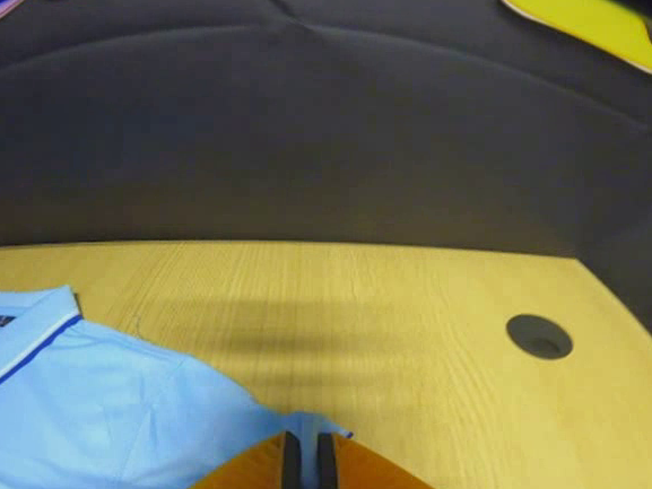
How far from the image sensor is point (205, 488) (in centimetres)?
7.5

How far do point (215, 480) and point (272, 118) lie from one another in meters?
0.267

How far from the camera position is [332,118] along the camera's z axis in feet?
0.842

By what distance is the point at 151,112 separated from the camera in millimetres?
239

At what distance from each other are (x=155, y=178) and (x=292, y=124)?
0.450 ft

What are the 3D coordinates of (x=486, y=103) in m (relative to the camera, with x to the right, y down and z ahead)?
(0.138, -0.149, 0.242)

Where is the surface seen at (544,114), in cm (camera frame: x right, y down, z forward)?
(20.5, -15.8, 24.1)

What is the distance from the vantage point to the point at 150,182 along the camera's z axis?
0.288 meters

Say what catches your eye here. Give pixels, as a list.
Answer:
- table (428, 332)
- shirt (33, 422)

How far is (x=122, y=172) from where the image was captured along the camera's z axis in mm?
274

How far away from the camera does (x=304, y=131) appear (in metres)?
0.265

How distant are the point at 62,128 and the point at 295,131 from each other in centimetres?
22.2

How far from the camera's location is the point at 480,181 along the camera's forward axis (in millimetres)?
299

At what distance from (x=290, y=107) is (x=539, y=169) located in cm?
24.5

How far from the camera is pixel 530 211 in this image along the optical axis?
12.72 inches
